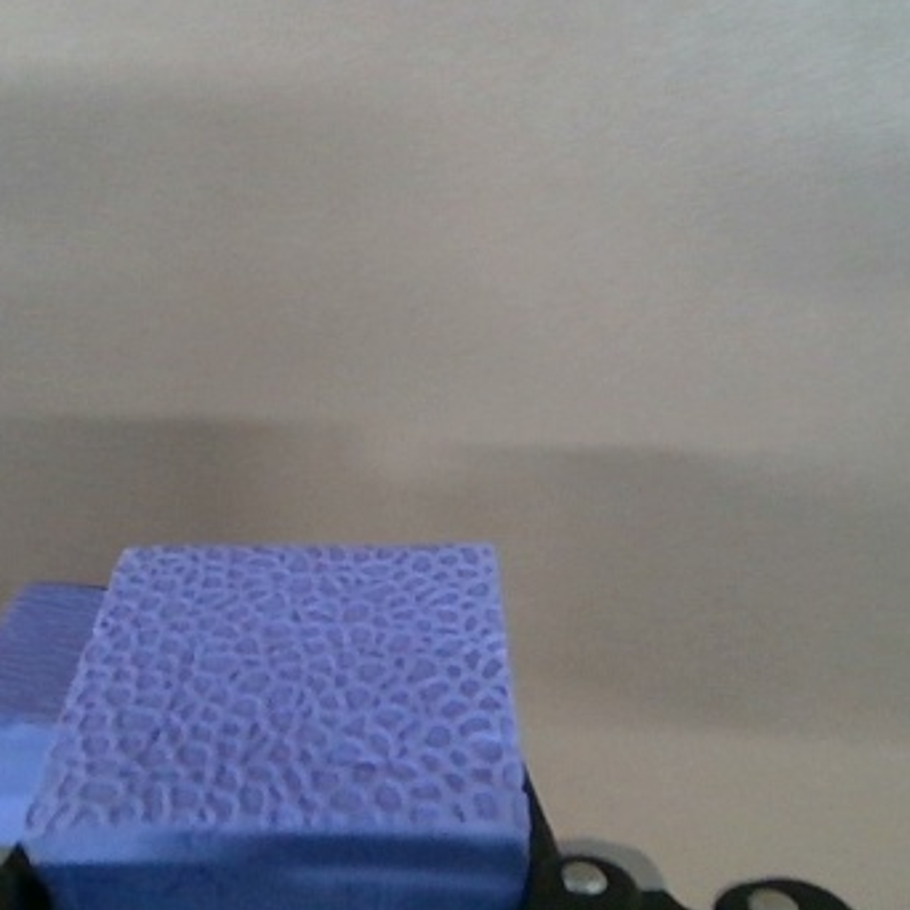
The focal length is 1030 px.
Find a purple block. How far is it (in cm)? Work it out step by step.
Pixel: (278, 818)
Edge pixels: (38, 792), (522, 787)
Apparent size = sqrt((522 - 38)^2 + (792 - 787)^2) = 484 px
True size ≈ 5.5 cm
Depth = focal length * true size / apparent size = 1030 * 5.5 / 484 = 11.7 cm
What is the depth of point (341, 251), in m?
0.240
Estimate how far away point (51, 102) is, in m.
0.235
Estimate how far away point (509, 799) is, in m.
0.115
